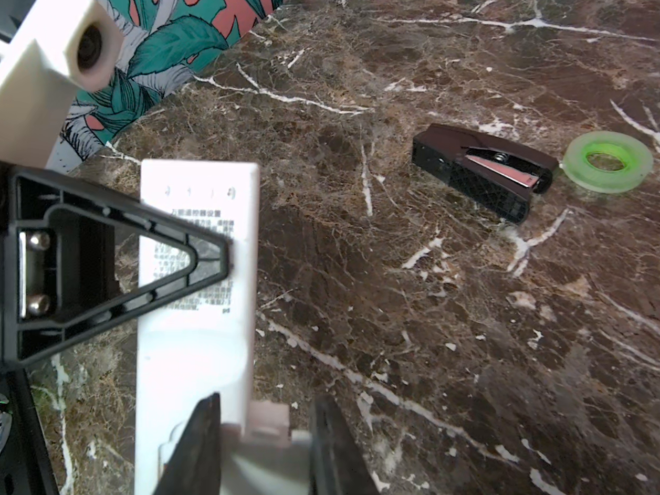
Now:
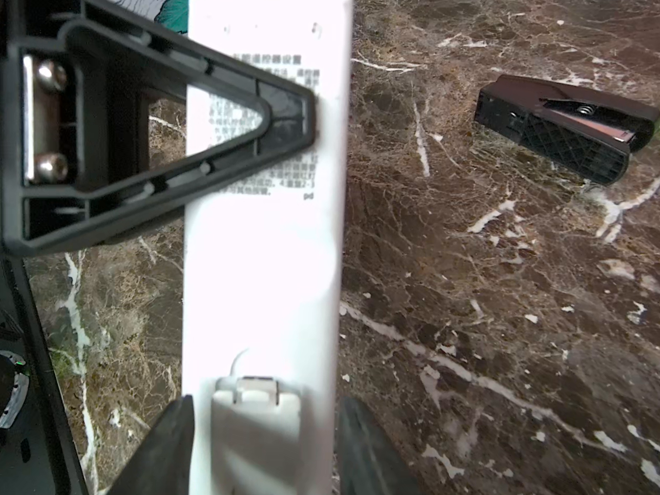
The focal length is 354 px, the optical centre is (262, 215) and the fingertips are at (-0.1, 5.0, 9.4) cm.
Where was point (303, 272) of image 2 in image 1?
[221, 366]
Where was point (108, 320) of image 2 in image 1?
[85, 357]
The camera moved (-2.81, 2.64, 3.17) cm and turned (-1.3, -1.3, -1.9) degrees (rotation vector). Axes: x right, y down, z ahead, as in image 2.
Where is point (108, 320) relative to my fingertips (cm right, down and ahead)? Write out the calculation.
Same point in image 1: (85, 357)
Lens distortion: small, but non-square pixels can throw off triangulation
Estimated depth ≈ 30.0 cm
Right of the camera ≈ -13.0 cm
Down from the camera ≈ 8.3 cm
From the fingertips = (right, down, depth) - fingertips = (-13.0, 8.3, 30.0) - (-0.1, 5.0, 9.4) = (-12.9, 3.3, 20.6) cm
Between the fingers? no
